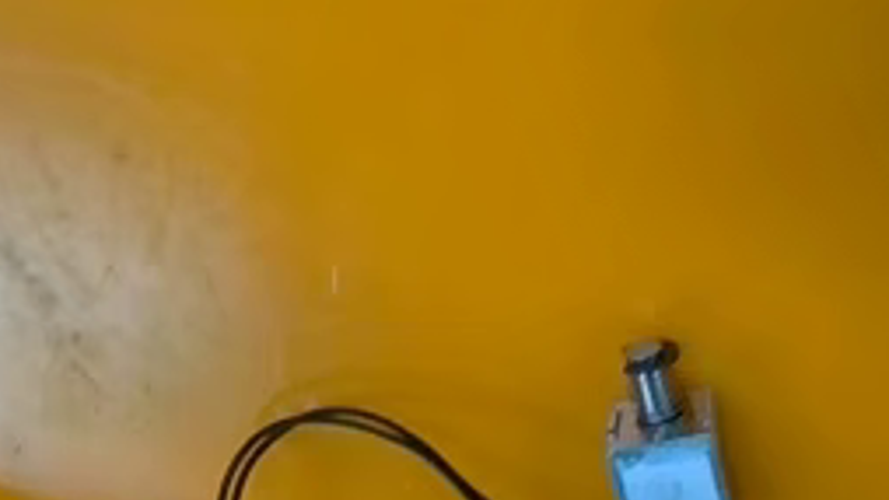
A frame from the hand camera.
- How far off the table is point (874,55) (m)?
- It's 0.000 m up.
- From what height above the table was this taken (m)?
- It's 0.126 m up.
